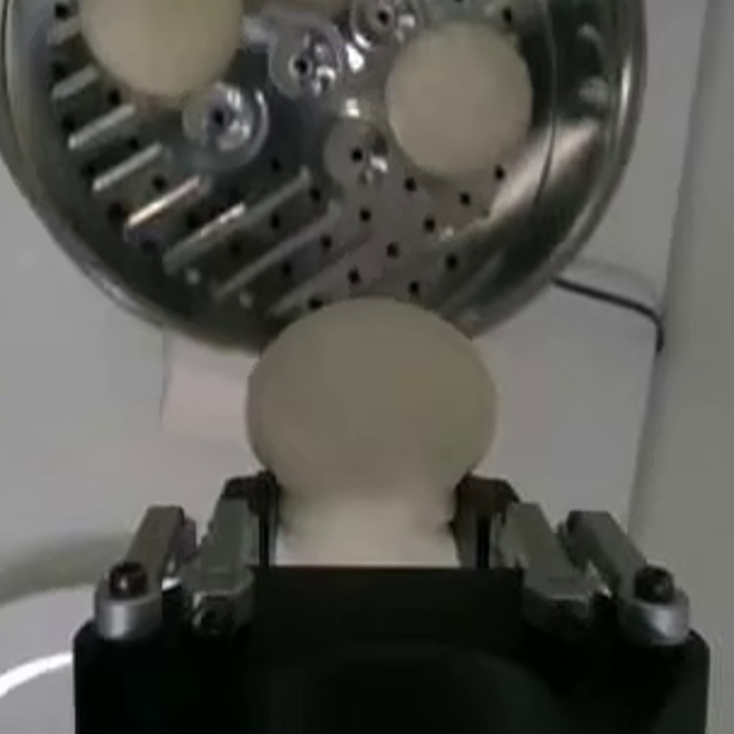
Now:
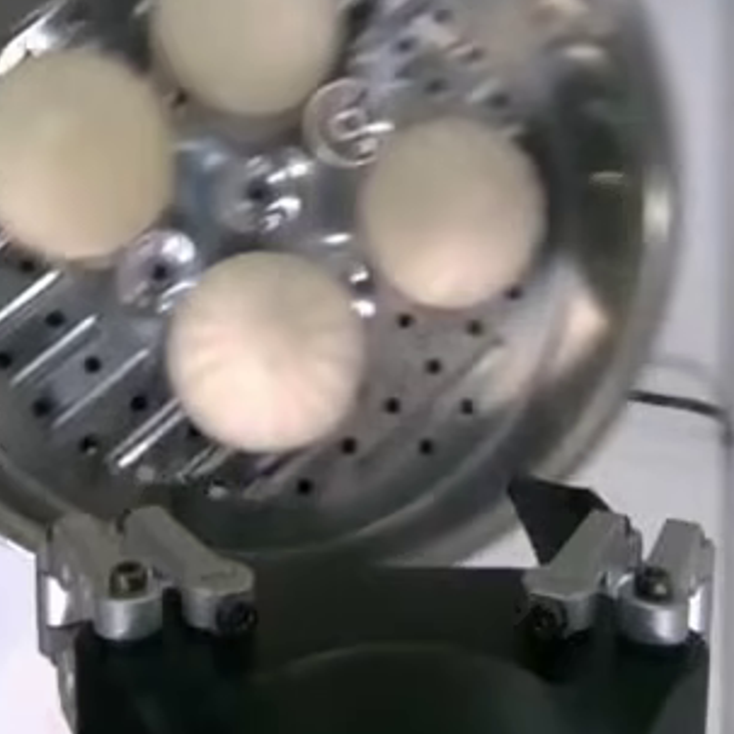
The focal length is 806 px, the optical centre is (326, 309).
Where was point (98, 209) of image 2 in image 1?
[180, 55]
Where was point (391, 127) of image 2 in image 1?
[416, 23]
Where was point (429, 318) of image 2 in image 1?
[430, 185]
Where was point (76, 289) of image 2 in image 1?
[150, 121]
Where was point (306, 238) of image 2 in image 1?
[339, 106]
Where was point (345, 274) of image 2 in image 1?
[366, 139]
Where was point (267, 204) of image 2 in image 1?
[311, 74]
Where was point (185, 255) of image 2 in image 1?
[240, 105]
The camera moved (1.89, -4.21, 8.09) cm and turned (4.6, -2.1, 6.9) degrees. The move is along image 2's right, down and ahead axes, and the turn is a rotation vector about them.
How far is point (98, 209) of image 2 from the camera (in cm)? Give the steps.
In image 1: (180, 55)
Lens distortion: small
Without the rotation = (180, 55) rotated by (-4.6, 2.1, -6.9) degrees = (188, 143)
Shift in x = 188 − 98 = 90 px
Pixels from centre = 188 − 326 = -138 px
Depth = (focal length × move right − pixels from centre × move ahead) ÷ shift = (806 × 1.89 − (-138) × 8.09) ÷ 90 = (1523.34 − (-1116.42)) ÷ 90 = 2639.76 ÷ 90 = 29.3 cm
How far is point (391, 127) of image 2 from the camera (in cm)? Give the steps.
In image 1: (416, 23)
Lens distortion: small
Without the rotation = (416, 23) rotated by (-4.6, 2.1, -6.9) degrees = (413, 83)
Shift in y = 83 − 127 = -44 px
Pixels from centre = 83 − 309 = -226 px
Depth = (focal length × move down − pixels from centre × move ahead) ÷ shift = (806 × (-4.21) − (-226) × 8.09) ÷ (-44) = (-3393.26 − (-1828.34)) ÷ (-44) = -1564.92 ÷ (-44) = 35.6 cm
